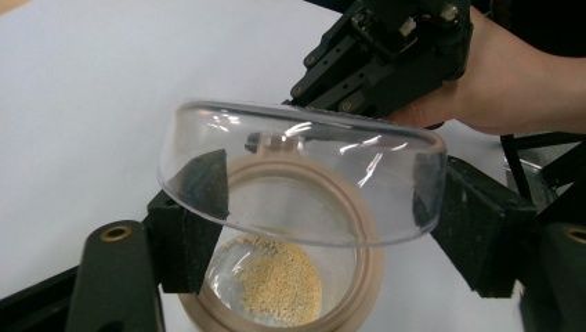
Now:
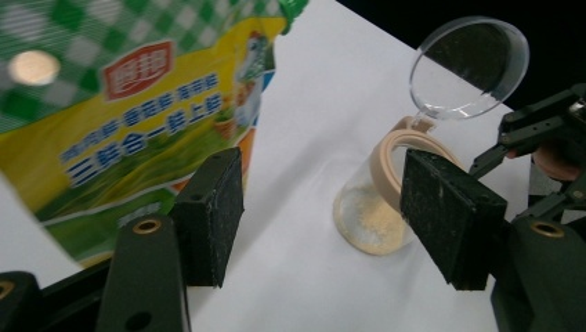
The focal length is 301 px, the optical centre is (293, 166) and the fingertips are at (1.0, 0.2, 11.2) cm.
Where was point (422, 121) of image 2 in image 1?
[274, 137]
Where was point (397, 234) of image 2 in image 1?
[310, 310]
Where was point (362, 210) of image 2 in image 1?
[246, 284]
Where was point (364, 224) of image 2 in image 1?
[249, 310]
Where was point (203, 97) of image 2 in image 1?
out of view
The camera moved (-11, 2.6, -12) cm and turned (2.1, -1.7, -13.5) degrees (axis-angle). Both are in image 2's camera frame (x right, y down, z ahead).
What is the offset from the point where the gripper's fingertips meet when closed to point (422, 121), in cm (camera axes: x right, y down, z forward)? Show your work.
Same point in image 1: (274, 137)
Lens distortion: small
Without the rotation = (274, 137) rotated by (-2.1, 1.7, 13.5) degrees = (289, 145)
Parallax in x = 289 - 422 = -133 px
Pixels from centre = 289 - 293 = -4 px
Depth = (focal length * move right - pixels from centre * move ahead) / parallax = (301 * (-11) - (-4) * (-12)) / (-133) = (-3311 - 48) / (-133) = -3359 / (-133) = 25.3 cm
Right of the camera = (x - centre x) * depth / focal length = (422 - 293) * 25.3 / 301 = 10.8 cm
Down from the camera = (y - centre y) * depth / focal length = (121 - 166) * 25.3 / 301 = -3.8 cm
Offset = (right, down, depth) - fingertips = (10.8, -3.8, 25.3) - (1.0, 0.2, 11.2) = (9.8, -4.0, 14.1) cm
If I closed now, would that point be between the fingertips? no
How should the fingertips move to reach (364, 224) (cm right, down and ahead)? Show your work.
Same point in image 1: (249, 310)
Lens distortion: small
Without the rotation = (249, 310) rotated by (-2.1, 1.7, 13.5) degrees = (223, 309)
Parallax in x = 223 - 364 = -141 px
Pixels from centre = 223 - 293 = -70 px
Depth = (focal length * move right - pixels from centre * move ahead) / parallax = (301 * (-11) - (-70) * (-12)) / (-141) = (-3311 - 840) / (-141) = -4151 / (-141) = 29.4 cm
Right of the camera = (x - centre x) * depth / focal length = (364 - 293) * 29.4 / 301 = 6.9 cm
Down from the camera = (y - centre y) * depth / focal length = (224 - 166) * 29.4 / 301 = 5.7 cm
Offset = (right, down, depth) - fingertips = (6.9, 5.7, 29.4) - (1.0, 0.2, 11.2) = (5.9, 5.5, 18.2) cm
If I closed now, would that point be between the fingertips? no
